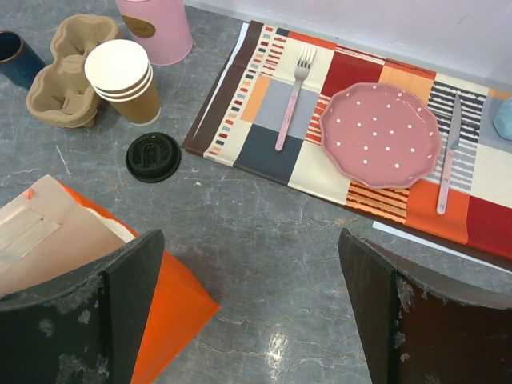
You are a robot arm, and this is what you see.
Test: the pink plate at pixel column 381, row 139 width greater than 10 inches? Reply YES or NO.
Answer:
NO
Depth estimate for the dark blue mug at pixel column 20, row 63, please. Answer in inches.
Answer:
roughly 19.9 inches
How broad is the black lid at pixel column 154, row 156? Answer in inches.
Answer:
roughly 3.4 inches
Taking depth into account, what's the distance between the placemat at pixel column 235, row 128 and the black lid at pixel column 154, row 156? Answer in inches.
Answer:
roughly 5.6 inches
